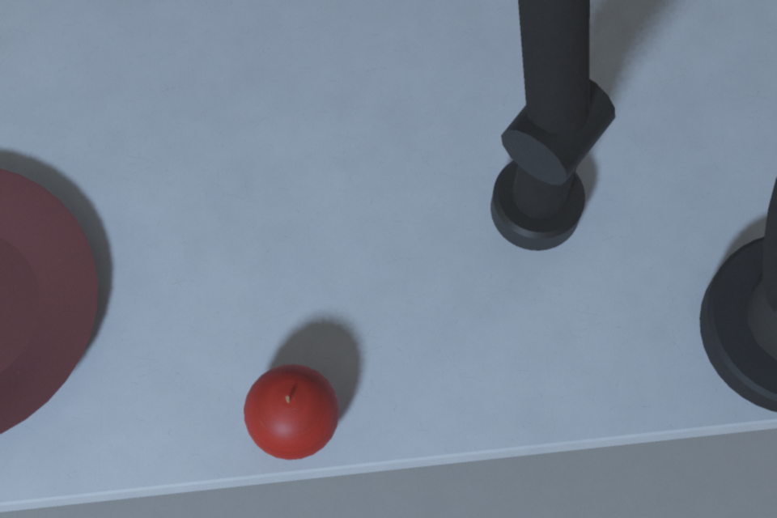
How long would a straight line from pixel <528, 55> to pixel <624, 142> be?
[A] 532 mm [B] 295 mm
B
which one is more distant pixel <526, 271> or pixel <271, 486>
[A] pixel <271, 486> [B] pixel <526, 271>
A
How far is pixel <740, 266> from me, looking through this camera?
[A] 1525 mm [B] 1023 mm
B
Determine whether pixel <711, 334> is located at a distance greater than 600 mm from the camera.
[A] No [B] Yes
B
